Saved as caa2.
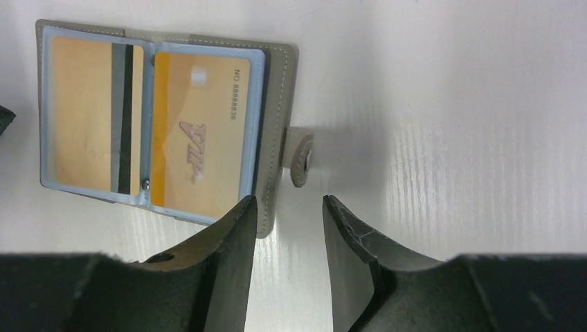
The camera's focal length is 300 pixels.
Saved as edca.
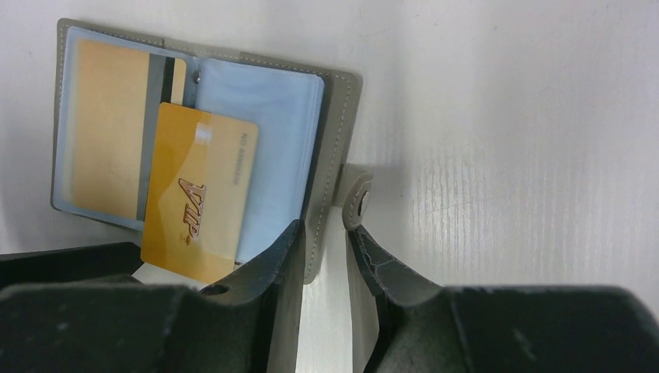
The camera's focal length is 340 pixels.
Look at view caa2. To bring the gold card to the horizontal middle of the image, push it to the right.
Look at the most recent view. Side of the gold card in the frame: left.
